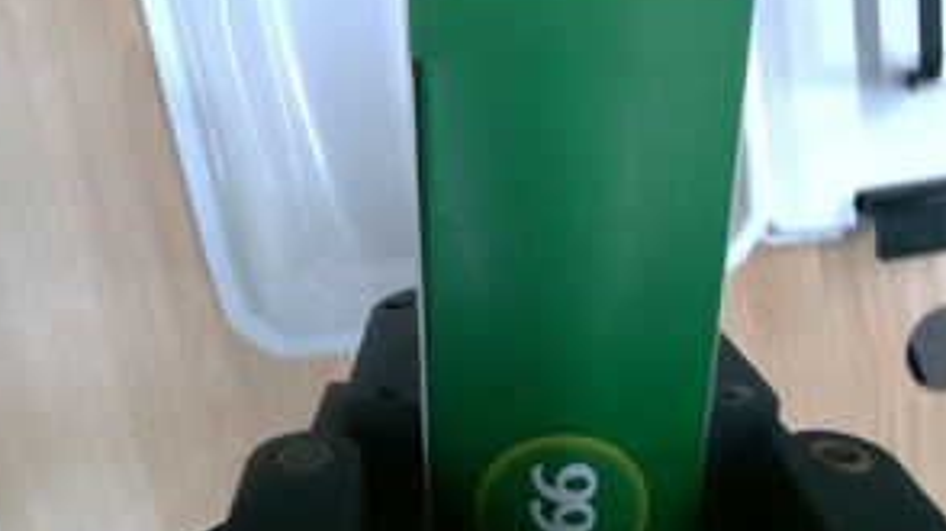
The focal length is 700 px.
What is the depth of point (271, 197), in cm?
32.7
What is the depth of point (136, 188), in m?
0.327
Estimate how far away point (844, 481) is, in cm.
6.9
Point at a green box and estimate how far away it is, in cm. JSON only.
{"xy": [584, 72], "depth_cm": 6.2}
